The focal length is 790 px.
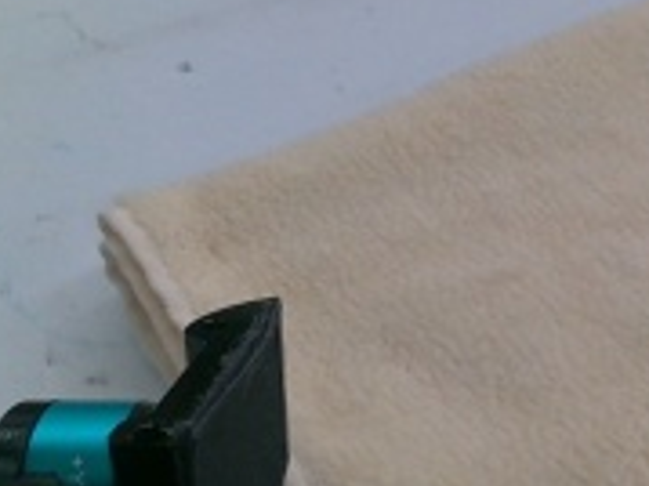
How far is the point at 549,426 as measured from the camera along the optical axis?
160mm

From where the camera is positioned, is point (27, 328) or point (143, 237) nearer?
point (143, 237)

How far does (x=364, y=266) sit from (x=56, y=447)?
4.76 inches

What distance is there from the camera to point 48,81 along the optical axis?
301 mm

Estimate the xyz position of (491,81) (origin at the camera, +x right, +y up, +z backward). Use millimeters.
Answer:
(51, 49, -239)

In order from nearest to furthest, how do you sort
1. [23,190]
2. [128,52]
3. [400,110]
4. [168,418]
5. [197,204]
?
1. [168,418]
2. [197,204]
3. [400,110]
4. [23,190]
5. [128,52]

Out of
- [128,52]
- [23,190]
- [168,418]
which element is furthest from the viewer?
[128,52]

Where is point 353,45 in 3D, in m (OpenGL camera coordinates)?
(0.013, 0.077, -0.320)

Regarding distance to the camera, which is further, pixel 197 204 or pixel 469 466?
pixel 197 204

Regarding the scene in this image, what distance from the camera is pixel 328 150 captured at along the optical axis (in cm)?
21.9

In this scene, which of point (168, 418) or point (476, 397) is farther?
point (476, 397)

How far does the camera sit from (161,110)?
0.287 meters

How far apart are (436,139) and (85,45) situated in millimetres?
160

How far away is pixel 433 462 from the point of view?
15.4 cm

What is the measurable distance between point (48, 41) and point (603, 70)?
0.677 ft

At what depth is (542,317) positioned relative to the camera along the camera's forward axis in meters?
0.181

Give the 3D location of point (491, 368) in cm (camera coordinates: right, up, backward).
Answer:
(3.7, -2.8, -17.2)

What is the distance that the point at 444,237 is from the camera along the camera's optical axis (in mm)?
200

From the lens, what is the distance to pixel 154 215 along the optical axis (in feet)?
0.659

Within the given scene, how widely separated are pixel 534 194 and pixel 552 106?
0.038m

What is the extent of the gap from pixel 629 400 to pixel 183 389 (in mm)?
118

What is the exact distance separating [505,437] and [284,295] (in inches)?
2.45

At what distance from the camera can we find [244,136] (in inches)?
10.88
